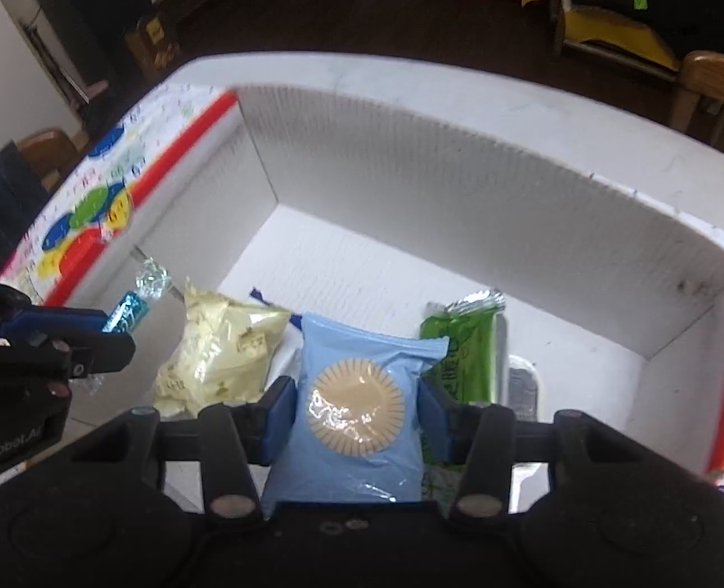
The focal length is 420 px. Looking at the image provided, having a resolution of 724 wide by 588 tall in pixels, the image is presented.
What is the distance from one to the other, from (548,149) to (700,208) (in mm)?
141

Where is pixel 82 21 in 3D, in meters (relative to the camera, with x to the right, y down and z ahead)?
(-1.356, -1.322, 1.365)

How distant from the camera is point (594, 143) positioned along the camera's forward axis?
0.296 meters

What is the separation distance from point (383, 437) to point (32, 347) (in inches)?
4.78

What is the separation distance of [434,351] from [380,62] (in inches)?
13.45

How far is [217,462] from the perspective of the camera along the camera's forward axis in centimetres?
7.0

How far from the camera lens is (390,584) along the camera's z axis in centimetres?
4.3

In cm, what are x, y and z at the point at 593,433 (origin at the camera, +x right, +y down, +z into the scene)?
(5.1, 3.1, 7.8)

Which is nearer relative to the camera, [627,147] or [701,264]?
[701,264]

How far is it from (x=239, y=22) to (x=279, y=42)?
51.8 cm

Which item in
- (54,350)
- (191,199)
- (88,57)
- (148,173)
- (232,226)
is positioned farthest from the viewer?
(88,57)

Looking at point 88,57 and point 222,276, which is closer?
point 222,276

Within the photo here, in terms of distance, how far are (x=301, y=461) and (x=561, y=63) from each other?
188.0 centimetres

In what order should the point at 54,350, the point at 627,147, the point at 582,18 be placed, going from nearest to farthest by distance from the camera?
the point at 54,350
the point at 627,147
the point at 582,18

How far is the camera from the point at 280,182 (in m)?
0.274

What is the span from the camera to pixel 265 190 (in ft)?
0.918

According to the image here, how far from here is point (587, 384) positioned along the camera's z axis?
0.212 metres

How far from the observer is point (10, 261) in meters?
0.330

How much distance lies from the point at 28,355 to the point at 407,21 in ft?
7.010

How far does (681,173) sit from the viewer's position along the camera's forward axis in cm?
27.2

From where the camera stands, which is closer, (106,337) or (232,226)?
(106,337)

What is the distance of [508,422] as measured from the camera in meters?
0.089

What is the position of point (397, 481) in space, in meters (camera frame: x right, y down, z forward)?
(0.011, 0.061, 0.127)
